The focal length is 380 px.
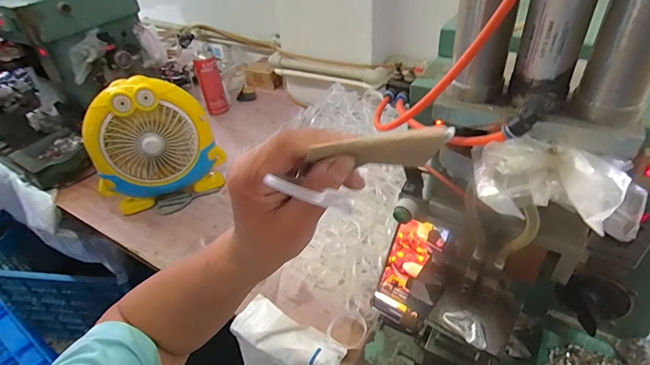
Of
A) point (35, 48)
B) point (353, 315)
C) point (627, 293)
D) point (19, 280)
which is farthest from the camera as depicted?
point (19, 280)

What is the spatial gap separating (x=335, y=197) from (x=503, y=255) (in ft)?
0.73

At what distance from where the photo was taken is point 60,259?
156.8 cm

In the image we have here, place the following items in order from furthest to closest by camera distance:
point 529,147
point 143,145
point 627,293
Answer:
point 143,145
point 627,293
point 529,147

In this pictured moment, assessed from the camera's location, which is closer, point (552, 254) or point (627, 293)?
point (552, 254)

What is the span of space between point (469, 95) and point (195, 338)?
12.58 inches

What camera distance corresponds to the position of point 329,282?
680 mm

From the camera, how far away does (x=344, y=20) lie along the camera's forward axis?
1229mm

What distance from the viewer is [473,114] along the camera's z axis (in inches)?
11.05

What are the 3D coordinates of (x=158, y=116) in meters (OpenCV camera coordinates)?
(-0.347, -0.137, 0.800)

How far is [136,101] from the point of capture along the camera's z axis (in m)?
0.75

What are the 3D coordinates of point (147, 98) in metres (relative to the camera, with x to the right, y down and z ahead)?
(-0.348, -0.165, 0.754)

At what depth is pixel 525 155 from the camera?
0.819ft

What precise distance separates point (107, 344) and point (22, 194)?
3.054 feet

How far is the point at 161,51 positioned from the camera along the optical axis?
1127mm

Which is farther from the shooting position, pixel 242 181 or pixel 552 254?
pixel 552 254

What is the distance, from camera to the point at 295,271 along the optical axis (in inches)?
27.69

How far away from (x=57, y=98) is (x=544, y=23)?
1206 millimetres

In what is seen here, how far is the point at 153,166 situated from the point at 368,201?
0.49 m

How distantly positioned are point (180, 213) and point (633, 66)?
82.5 centimetres

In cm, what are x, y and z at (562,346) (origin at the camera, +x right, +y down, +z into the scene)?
(30.5, 21.1, 49.3)

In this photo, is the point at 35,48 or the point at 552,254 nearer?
the point at 552,254

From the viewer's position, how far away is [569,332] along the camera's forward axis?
0.50 metres
